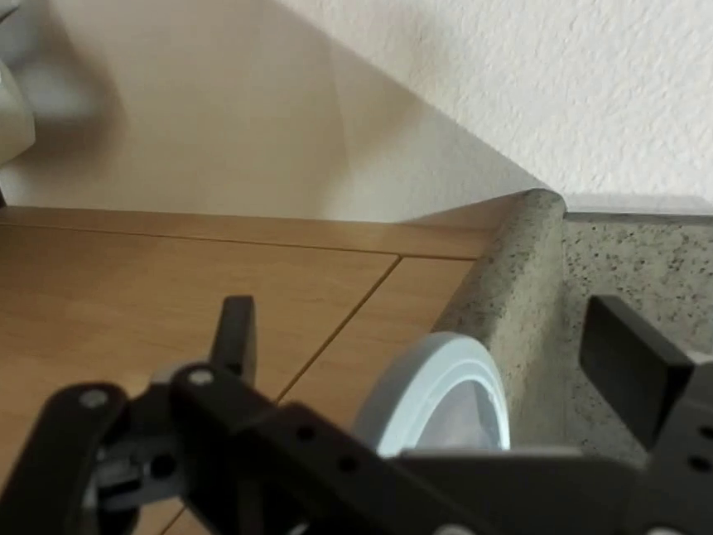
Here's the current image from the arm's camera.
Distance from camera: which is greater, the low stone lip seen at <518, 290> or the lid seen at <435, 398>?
low stone lip

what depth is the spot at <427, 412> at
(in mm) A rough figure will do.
205

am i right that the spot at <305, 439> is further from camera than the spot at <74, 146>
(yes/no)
no

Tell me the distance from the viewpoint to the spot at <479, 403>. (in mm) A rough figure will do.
273

